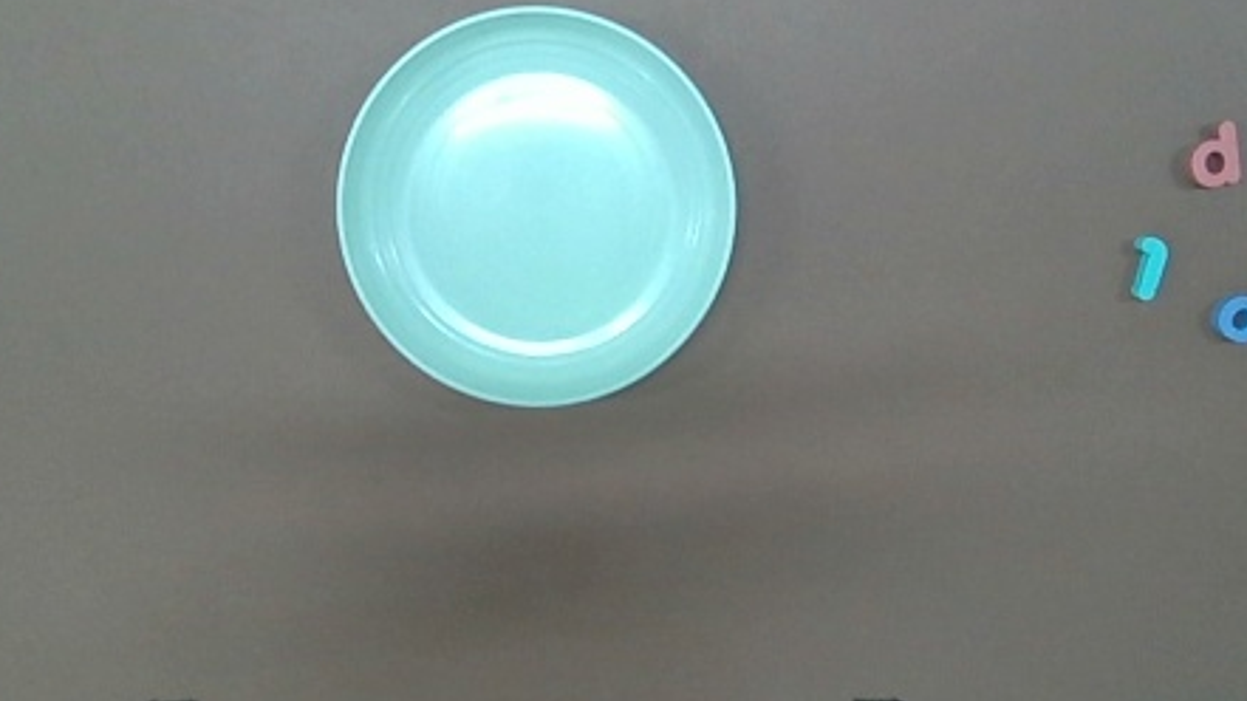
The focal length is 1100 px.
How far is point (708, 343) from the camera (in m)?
0.577
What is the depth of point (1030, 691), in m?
0.607
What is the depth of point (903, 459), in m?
0.588
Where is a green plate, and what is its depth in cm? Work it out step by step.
Location: (538, 207)
Edge pixels: (537, 7), (537, 408)
Apparent span = 408 - 7 = 401 px
True span ≈ 19.9 cm
Depth = focal length · true span / apparent span = 1100 · 19.9 / 401 = 54.6 cm
